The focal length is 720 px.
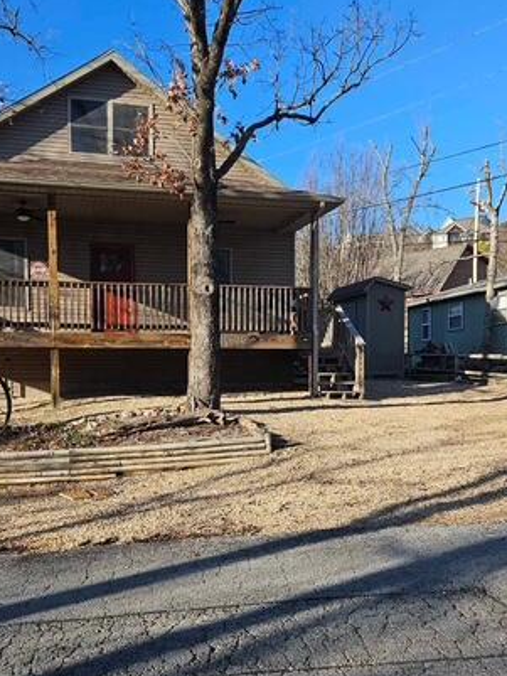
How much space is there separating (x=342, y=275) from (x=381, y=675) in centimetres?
4138

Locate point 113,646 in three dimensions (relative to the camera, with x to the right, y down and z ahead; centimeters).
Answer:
(-69, 153, 344)

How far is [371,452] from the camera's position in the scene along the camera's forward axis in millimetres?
8683

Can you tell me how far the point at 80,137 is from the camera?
16.3 metres

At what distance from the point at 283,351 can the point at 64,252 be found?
5.58 meters

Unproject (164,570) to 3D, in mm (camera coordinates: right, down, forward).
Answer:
(-588, 1532, 4620)

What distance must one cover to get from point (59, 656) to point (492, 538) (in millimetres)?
3237

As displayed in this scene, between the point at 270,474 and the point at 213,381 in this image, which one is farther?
the point at 213,381

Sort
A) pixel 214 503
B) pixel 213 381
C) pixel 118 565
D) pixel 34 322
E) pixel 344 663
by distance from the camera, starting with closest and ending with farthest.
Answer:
pixel 344 663 < pixel 118 565 < pixel 214 503 < pixel 213 381 < pixel 34 322

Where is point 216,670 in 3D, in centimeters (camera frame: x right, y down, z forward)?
(-17, 151, 316)

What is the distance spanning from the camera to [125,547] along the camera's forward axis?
5.19m

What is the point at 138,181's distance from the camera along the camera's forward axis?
47.8ft

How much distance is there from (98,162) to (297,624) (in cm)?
1404

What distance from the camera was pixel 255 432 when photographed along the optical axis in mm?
8916

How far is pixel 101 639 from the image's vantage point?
3.53 meters

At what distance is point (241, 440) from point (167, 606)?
14.6 ft

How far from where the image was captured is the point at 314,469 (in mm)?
7807

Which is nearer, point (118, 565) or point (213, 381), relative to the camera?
point (118, 565)

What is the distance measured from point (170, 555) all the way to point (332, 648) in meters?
1.84

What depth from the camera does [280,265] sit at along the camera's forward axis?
697 inches

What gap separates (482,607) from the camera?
152 inches

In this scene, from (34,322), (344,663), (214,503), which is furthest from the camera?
(34,322)

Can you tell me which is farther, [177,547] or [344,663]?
[177,547]
